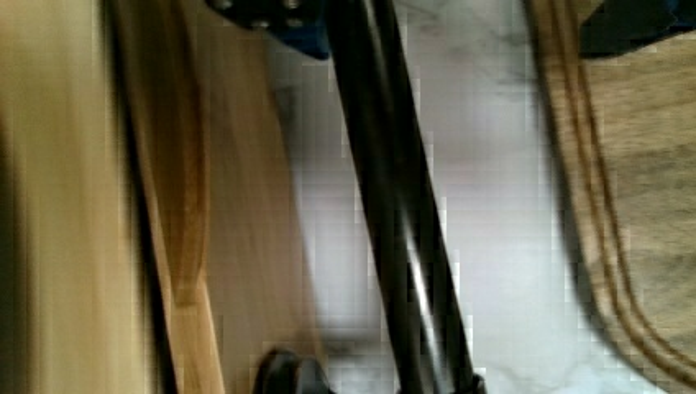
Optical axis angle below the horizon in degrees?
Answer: 79°
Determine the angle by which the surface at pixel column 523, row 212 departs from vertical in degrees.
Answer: 90°
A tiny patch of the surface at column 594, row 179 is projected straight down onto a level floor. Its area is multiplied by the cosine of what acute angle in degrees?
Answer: 1°
